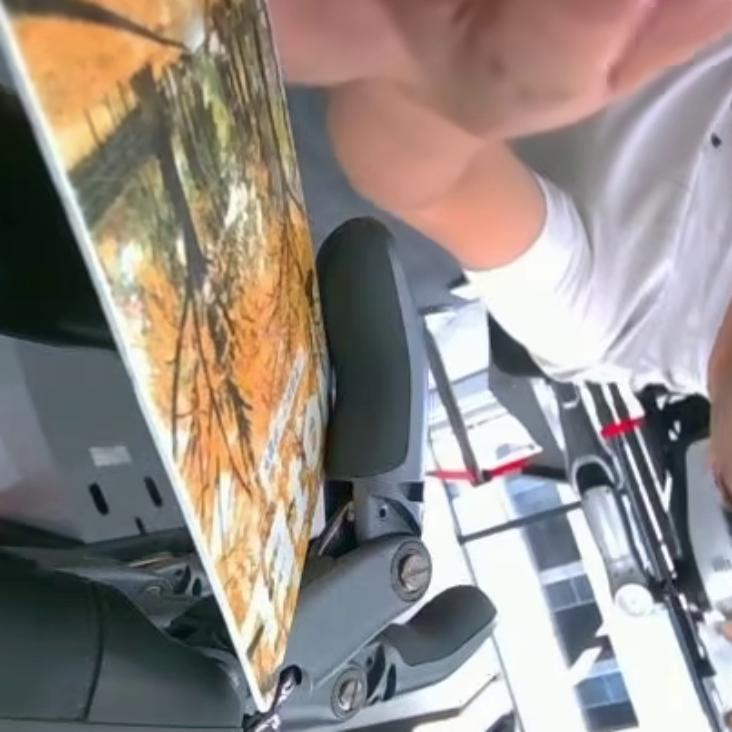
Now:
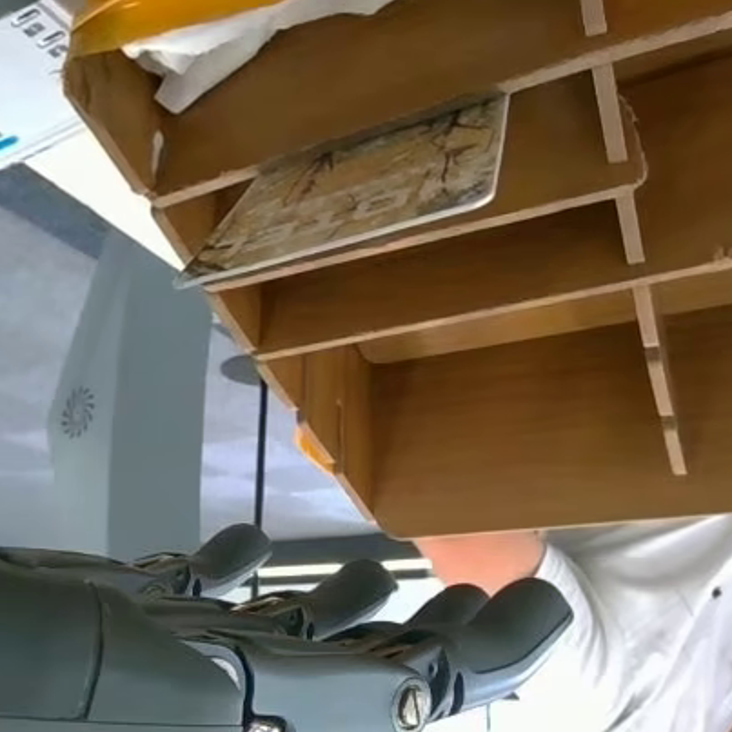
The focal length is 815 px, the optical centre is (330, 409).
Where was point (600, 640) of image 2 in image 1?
[594, 248]
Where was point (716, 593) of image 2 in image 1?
[702, 163]
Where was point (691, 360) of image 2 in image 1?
out of view
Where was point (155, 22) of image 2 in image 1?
out of view
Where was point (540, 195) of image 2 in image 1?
out of view
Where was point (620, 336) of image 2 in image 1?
out of view
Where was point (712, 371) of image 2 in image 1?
out of view
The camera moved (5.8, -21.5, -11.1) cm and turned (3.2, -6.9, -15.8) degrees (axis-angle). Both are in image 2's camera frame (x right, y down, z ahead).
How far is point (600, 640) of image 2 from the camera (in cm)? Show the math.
Match in image 1: (594, 248)
Lens distortion: small
Corrected for the turn = (594, 248) rotated by (-3.2, 6.9, 15.8) degrees = (734, 382)
Disparity in y = 382 − 640 = -258 px
Pixels from centre = 382 − 409 = -27 px
Depth = (focal length × move down − pixels from centre × move ahead) ÷ disparity = (815 × (-21.5) − (-27) × (-11.1)) ÷ (-258) = (-17522.5 − 299.7) ÷ (-258) = -17822.2 ÷ (-258) = 69.1 cm
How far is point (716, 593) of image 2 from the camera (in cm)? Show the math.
Match in image 1: (702, 163)
Lens distortion: small
Corrected for the turn = (702, 163) rotated by (-3.2, 6.9, 15.8) degrees = (873, 326)
Disparity in y = 326 − 593 = -267 px
Pixels from centre = 326 − 409 = -83 px
Depth = (focal length × move down − pixels from centre × move ahead) ÷ disparity = (815 × (-21.5) − (-83) × (-11.1)) ÷ (-267) = (-17522.5 − 921.3) ÷ (-267) = -18443.8 ÷ (-267) = 69.1 cm
